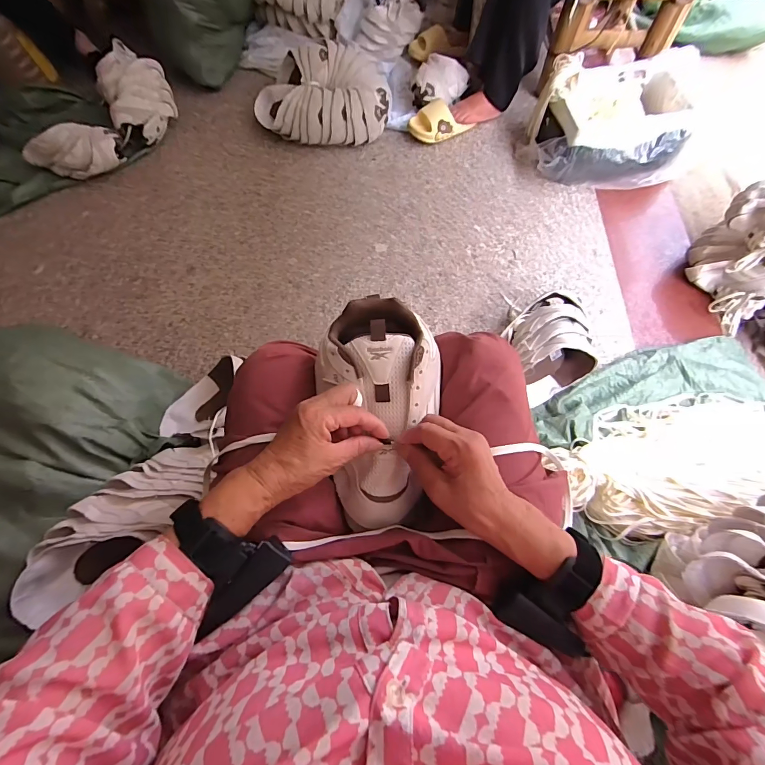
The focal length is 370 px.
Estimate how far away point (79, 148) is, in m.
1.08
